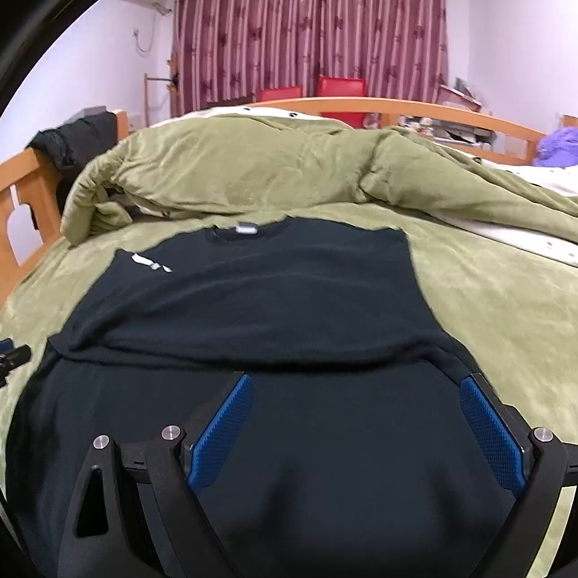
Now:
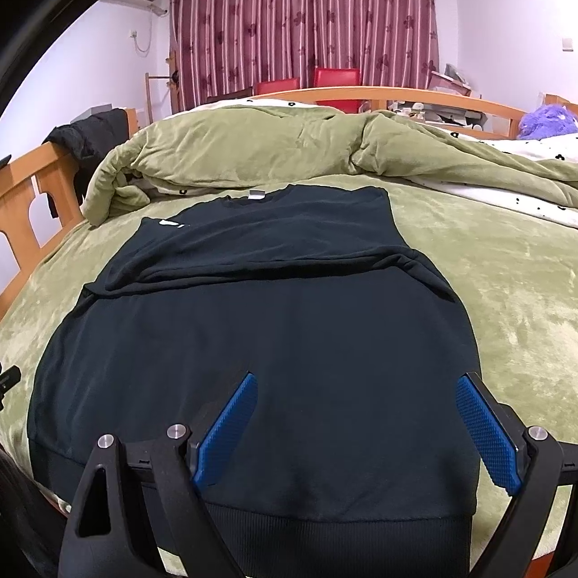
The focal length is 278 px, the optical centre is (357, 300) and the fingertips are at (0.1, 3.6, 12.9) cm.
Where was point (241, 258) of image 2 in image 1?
[221, 338]
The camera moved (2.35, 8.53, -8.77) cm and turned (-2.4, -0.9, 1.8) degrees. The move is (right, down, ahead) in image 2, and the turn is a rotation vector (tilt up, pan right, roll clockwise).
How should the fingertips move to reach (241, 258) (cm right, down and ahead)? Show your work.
Same point in image 1: (221, 338)
Lens distortion: too large to triangulate
Depth by eye ≈ 33.3 cm
Right of the camera ≈ -14.8 cm
Down from the camera ≈ -5.5 cm
Offset = (right, down, depth) − fingertips = (-14.8, -5.5, 33.3) − (0.1, 3.6, 12.9) = (-14.9, -9.1, 20.4) cm
Between the fingers? no
